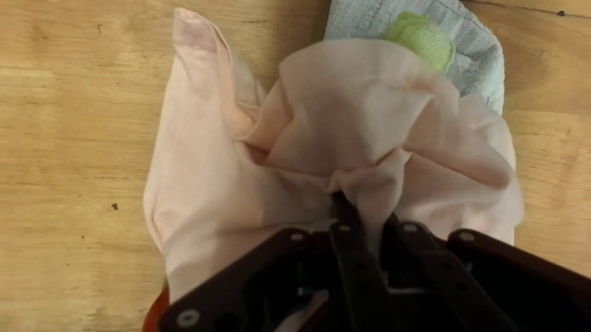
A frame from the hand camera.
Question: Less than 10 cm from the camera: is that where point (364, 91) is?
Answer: Nope.

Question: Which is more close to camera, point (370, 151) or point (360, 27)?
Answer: Point (370, 151).

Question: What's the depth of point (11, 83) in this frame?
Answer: 20.9 cm.

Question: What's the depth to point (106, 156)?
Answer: 22.0 cm.

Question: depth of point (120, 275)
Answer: 22.7 cm.

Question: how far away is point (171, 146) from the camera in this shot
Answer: 21.2 cm.

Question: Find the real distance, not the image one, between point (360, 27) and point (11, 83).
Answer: 22.6 cm.

